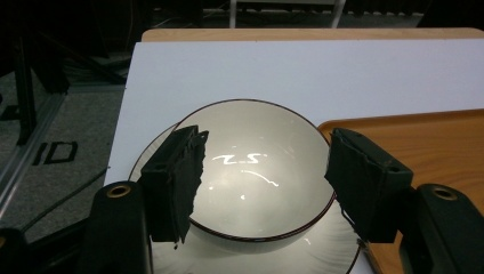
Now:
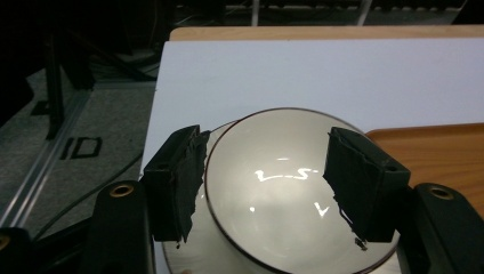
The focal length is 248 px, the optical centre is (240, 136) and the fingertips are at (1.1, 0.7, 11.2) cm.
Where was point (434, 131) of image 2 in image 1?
[385, 121]
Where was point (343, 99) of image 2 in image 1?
[305, 94]
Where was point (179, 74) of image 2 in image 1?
[149, 74]
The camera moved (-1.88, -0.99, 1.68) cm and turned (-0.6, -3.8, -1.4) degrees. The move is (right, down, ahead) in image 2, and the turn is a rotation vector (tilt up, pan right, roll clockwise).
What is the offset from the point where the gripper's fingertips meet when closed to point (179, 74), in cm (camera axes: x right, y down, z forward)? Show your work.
In image 1: (149, 74)
Lens distortion: small, but the point shifts too little to triangulate reliably
Estimated depth: about 31.8 cm
Right of the camera = (x - centre x) * depth / focal length = (179 - 240) * 31.8 / 248 = -7.8 cm
Down from the camera = (y - centre y) * depth / focal length = (74 - 136) * 31.8 / 248 = -8.0 cm
Offset = (right, down, depth) - fingertips = (-7.8, -8.0, 31.8) - (1.1, 0.7, 11.2) = (-8.9, -8.7, 20.6) cm
Between the fingers? no
